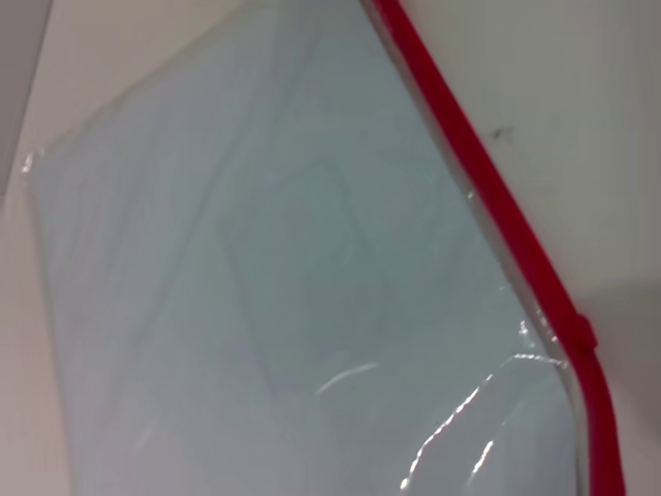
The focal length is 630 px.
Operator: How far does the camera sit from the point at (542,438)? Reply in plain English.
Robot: The camera is separated from the point at (542,438) by 20.8 cm.
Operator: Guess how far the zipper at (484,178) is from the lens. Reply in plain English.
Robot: The distance between the camera and the zipper at (484,178) comes out to 24.5 cm.
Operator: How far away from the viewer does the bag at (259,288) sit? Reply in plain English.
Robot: In camera coordinates, the bag at (259,288) has a depth of 27.8 cm.
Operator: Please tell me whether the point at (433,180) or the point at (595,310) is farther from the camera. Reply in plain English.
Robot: Depth comparison of the point at (433,180) and the point at (595,310): the farther is the point at (433,180).
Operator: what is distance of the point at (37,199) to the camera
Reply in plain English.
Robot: From where the picture was taken, the point at (37,199) is about 36.8 cm away.
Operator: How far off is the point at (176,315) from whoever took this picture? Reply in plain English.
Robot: The estimated depth of the point at (176,315) from the camera is 29.5 cm.
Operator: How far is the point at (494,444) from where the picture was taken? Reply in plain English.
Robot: The camera sees the point at (494,444) at a depth of 21.4 cm.
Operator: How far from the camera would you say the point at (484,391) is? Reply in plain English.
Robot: Measured from the camera, the point at (484,391) is 22.1 cm away.
